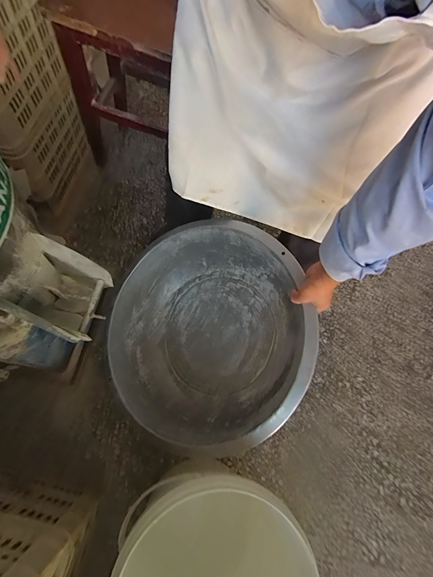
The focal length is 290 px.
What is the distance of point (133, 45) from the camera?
0.66 m

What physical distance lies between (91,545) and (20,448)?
283mm

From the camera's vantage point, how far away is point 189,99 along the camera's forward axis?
0.52 metres

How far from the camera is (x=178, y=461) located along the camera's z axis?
2.526 ft

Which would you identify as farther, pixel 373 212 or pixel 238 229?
pixel 238 229

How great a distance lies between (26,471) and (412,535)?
105.2cm

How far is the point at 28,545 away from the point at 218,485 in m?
0.28

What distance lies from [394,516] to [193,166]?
42.68 inches

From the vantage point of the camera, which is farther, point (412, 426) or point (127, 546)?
point (412, 426)

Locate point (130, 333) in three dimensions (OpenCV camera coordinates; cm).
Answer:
(-24.1, 12.5, 80.2)

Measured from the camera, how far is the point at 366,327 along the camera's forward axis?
1020mm

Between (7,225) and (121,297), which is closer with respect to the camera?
(7,225)

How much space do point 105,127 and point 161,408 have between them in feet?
3.44

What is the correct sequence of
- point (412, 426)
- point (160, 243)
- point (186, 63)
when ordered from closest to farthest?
1. point (186, 63)
2. point (160, 243)
3. point (412, 426)

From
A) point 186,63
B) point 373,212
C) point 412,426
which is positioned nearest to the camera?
point 373,212

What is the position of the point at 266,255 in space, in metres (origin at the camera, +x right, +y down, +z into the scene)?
(0.119, -0.079, 0.687)

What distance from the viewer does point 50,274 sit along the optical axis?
0.53 meters

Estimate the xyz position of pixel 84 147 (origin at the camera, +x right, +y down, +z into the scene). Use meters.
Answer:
(-0.477, -0.513, 1.044)

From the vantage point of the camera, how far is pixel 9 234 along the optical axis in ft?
1.26

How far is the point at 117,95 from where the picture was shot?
101.3 centimetres

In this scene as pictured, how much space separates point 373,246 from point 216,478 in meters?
0.42

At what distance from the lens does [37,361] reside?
1.980 feet

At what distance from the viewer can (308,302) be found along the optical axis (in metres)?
0.55
